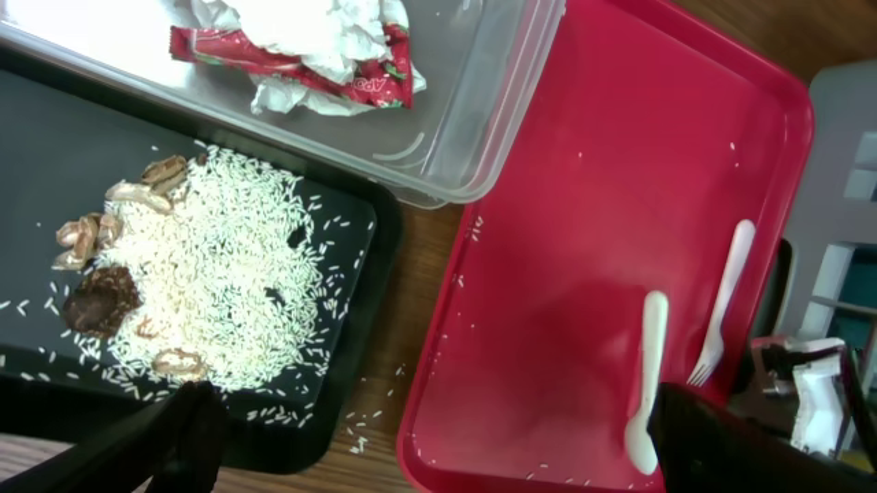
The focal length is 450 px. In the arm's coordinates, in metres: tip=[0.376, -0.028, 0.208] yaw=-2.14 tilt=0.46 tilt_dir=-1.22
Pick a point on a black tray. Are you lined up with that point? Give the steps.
Black tray: pixel (355, 247)
Spot straight below the gripper: (347, 267)
Error right in the image ~ 0.006 m
Error up in the image ~ 0.015 m
Image right, in the arm's axes = (cos(yaw), sin(yaw)) = (cos(-2.14), sin(-2.14)) = (-0.539, -0.842)
Image up, in the arm's axes = (-sin(yaw), cos(yaw)) = (0.842, -0.539)
Move = error right * image right + error up * image up = 0.006 * (-0.539, -0.842) + 0.015 * (0.842, -0.539) = (0.009, -0.013) m
Goal = tip + move = (0.376, -0.028) + (0.009, -0.013) = (0.385, -0.041) m
Distance to move = sqrt(0.009**2 + (-0.013)**2) = 0.016 m
Lined up (within 0.02 m)? 0.016 < 0.02, so yes
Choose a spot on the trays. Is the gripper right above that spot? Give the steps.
Trays: pixel (473, 397)
Spot straight below the gripper: (347, 267)
Error right in the image ~ 0.094 m
Error up in the image ~ -0.105 m
Image right, in the arm's axes = (cos(yaw), sin(yaw)) = (cos(-2.14), sin(-2.14)) = (-0.539, -0.842)
Image up, in the arm's axes = (-sin(yaw), cos(yaw)) = (0.842, -0.539)
Move = error right * image right + error up * image up = 0.094 * (-0.539, -0.842) + (-0.105) * (0.842, -0.539) = (-0.139, -0.023) m
Goal = tip + move = (0.376, -0.028) + (-0.139, -0.023) = (0.237, -0.051) m
Distance to move = sqrt((-0.139)**2 + (-0.023)**2) = 0.141 m
Lined up (within 0.02 m)? 0.141 >= 0.02, so no
